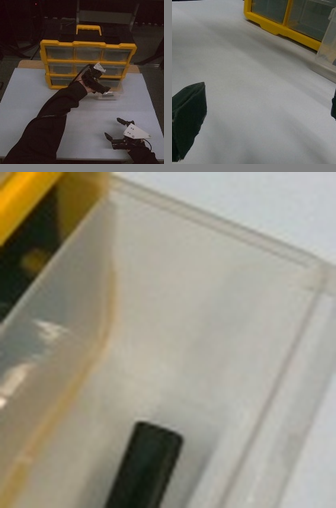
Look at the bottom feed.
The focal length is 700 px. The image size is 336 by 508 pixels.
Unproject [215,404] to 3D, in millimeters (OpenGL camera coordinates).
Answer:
(19, -27, -287)

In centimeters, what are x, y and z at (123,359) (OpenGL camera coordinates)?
(-1.9, -0.8, -28.8)

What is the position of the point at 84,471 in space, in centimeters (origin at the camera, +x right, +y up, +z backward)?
(-3.2, -5.0, -26.2)

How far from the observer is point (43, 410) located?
0.240 meters

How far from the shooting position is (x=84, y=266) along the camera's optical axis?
0.703 ft

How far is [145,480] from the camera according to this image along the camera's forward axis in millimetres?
231

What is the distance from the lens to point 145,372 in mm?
288

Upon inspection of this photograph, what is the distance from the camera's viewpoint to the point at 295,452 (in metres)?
0.169

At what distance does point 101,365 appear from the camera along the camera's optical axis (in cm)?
28.5

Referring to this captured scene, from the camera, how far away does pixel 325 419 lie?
0.288 meters

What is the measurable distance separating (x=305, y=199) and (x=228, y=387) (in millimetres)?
133

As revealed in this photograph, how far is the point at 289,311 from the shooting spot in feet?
0.649

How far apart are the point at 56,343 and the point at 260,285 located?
0.066 meters

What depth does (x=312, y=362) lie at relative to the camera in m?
0.180
